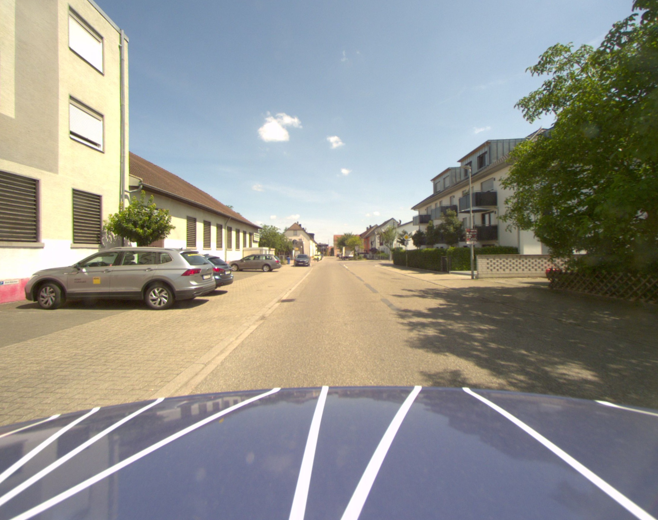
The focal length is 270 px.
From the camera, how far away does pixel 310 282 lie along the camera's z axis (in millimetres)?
15670

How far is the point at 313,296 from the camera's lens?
416 inches

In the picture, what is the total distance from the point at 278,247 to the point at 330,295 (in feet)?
110

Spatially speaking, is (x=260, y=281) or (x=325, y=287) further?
(x=260, y=281)

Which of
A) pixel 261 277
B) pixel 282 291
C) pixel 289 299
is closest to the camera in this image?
pixel 289 299

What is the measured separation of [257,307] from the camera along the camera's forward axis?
29.1 feet

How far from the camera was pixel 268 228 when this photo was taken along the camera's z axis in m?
44.9

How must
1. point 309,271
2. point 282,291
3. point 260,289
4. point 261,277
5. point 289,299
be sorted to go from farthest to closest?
point 309,271
point 261,277
point 260,289
point 282,291
point 289,299

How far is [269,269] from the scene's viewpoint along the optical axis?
76.3 feet

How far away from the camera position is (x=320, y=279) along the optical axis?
17.4m

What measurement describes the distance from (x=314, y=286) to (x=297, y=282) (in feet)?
7.32

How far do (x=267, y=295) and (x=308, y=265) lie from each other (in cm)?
2208

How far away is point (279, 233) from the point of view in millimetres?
44291

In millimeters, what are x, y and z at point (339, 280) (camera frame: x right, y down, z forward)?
(684, 1303, 17473)

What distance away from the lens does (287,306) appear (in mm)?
9032

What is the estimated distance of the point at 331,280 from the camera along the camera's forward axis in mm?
16320

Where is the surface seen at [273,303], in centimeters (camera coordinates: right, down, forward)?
(-188, 147, 929)

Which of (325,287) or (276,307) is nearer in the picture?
(276,307)

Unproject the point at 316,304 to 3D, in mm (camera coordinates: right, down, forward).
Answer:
(-392, 1455, 8985)

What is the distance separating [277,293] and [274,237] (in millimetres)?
34194

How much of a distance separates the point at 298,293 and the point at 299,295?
492mm

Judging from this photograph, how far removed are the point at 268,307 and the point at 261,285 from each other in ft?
20.4
